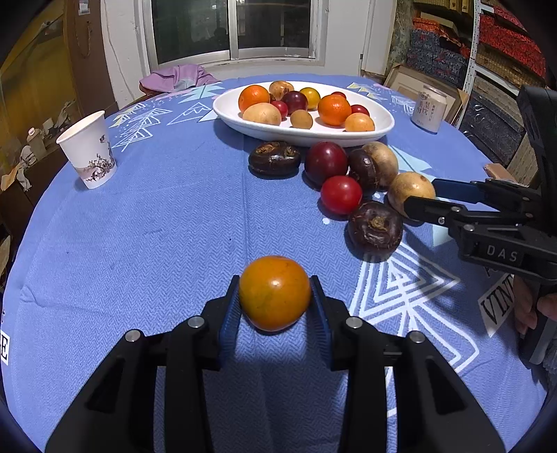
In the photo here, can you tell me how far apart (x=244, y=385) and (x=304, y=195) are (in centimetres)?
14.8

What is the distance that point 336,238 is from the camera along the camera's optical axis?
0.496 feet

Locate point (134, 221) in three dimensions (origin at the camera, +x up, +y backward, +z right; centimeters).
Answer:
(0.7, -16.1, -12.4)

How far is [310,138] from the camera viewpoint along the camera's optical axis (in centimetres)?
18.7

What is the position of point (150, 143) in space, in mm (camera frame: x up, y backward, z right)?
(127, -256, -182)

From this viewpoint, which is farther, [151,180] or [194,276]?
[151,180]

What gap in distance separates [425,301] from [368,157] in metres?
0.119

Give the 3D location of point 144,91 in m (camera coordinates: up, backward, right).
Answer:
(0.699, -0.761, -0.659)

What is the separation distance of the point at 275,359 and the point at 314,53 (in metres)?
1.648

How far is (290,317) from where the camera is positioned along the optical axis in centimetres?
9.6

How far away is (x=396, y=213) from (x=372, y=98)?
1.405ft

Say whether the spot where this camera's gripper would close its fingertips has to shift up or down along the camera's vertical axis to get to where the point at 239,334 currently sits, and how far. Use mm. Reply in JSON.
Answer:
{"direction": "down", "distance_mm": 23}

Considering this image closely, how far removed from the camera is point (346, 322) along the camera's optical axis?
0.074m

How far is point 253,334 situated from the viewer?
4.27 inches

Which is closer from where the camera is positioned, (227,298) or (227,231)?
(227,298)

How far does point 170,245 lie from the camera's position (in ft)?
0.477

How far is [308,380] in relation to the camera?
0.299 feet

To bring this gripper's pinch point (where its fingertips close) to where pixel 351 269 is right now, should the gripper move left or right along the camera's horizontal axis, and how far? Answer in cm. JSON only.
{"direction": "right", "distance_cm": 5.1}

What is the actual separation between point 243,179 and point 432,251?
0.589ft

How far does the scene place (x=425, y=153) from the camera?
0.817 feet

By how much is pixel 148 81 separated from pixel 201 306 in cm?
115.3

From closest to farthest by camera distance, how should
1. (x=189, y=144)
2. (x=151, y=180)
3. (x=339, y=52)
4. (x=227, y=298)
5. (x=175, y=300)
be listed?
1. (x=227, y=298)
2. (x=175, y=300)
3. (x=151, y=180)
4. (x=189, y=144)
5. (x=339, y=52)

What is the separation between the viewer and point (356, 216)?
0.460 feet

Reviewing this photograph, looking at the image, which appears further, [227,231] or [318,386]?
[227,231]

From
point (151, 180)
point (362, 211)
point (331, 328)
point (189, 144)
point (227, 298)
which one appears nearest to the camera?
point (331, 328)

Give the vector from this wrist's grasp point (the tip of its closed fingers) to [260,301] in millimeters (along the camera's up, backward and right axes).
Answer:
(3, 37, -6)

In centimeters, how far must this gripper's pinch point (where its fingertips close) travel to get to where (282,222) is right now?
5.0
